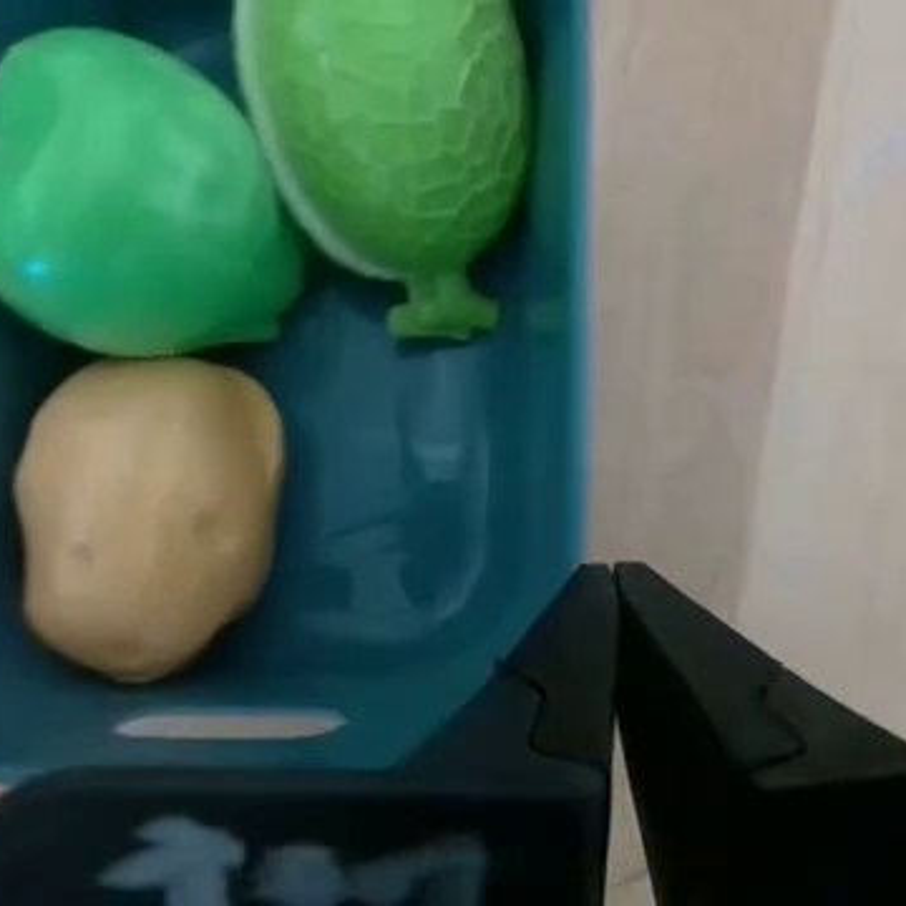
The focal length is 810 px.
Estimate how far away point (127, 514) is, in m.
0.12
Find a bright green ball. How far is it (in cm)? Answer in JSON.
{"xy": [119, 192], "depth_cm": 11.7}
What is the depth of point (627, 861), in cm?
16.0
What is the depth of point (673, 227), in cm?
17.7
